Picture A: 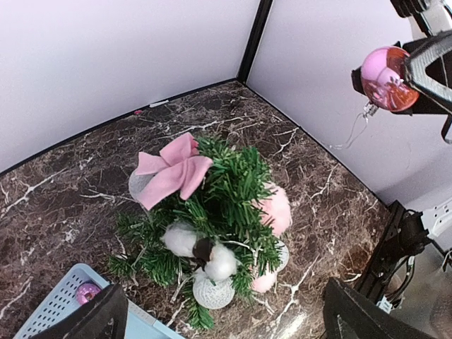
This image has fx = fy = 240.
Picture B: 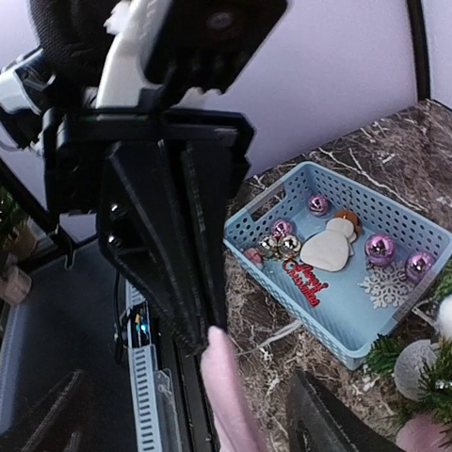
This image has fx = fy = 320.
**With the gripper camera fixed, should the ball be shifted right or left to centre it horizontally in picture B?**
left

